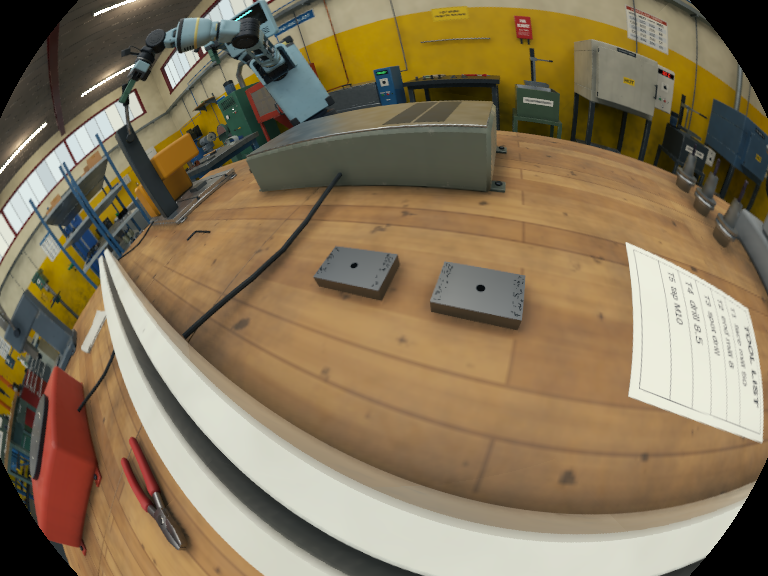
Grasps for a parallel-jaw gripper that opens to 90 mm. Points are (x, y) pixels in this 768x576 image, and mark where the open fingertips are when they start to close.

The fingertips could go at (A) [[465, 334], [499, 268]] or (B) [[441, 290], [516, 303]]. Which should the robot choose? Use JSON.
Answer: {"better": "A", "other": "too_narrow"}

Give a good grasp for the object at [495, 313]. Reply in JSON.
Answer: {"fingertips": [[430, 291], [525, 309]]}

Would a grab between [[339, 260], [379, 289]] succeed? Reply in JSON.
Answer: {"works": false, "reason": "too_narrow"}

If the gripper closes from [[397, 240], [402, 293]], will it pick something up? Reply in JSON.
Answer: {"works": false, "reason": "slips"}

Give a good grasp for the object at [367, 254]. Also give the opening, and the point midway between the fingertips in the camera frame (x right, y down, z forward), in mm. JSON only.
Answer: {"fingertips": [[339, 303], [369, 248]], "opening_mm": 81, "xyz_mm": [-31, -16, 274]}

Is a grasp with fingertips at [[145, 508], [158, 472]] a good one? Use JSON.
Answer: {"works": true}

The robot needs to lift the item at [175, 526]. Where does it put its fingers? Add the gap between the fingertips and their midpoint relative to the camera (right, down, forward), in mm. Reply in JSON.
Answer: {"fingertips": [[143, 514], [163, 469]], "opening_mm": 88, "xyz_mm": [-264, 233, 127]}

